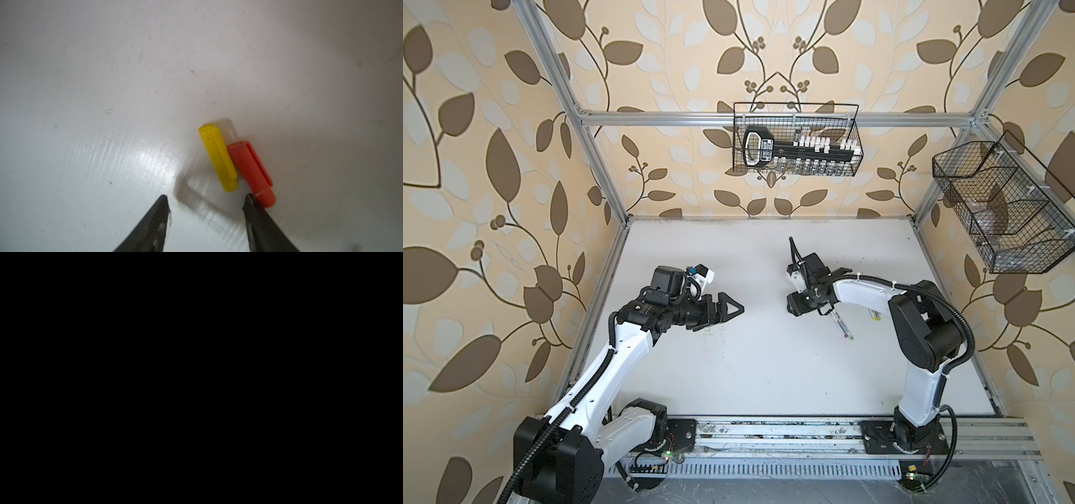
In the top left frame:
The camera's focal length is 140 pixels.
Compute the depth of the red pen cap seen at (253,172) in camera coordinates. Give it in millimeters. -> 86 mm
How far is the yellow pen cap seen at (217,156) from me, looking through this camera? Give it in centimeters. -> 8.8 cm
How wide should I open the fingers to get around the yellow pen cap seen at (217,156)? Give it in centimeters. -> 1.2 cm
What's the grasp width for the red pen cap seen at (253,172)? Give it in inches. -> 0.6 in
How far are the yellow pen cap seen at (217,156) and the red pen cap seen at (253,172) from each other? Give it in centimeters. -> 2.3 cm
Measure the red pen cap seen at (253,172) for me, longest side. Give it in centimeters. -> 4.3 cm
